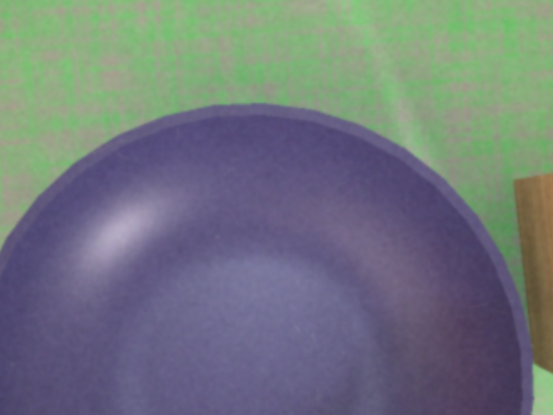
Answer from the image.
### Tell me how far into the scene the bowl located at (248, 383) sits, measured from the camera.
Around 219 mm.

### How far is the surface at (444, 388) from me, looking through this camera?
That's 212 mm.

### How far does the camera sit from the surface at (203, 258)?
That's 219 mm.

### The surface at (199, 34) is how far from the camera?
Looks like 225 mm.

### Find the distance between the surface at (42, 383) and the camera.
207 mm, roughly.

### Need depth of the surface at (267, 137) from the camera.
202 mm or so.

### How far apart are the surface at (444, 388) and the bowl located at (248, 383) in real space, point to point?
About 56 mm.

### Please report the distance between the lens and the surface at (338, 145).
About 200 mm from the camera.

